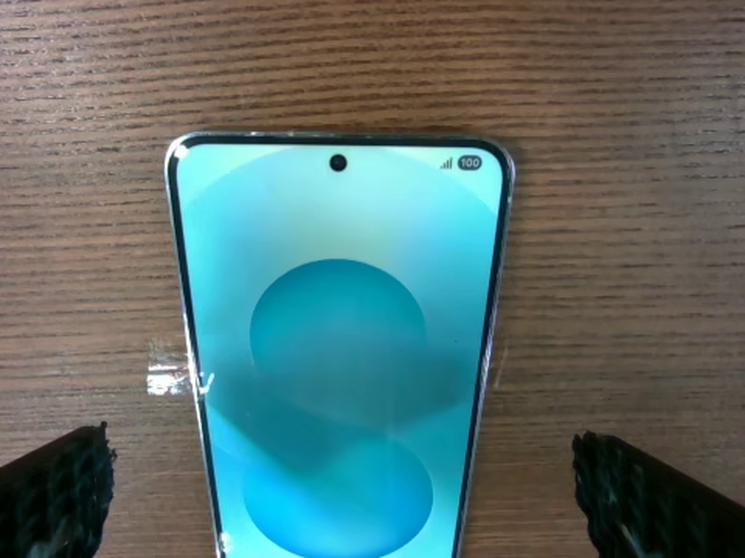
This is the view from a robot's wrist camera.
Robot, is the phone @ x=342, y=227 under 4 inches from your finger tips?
yes
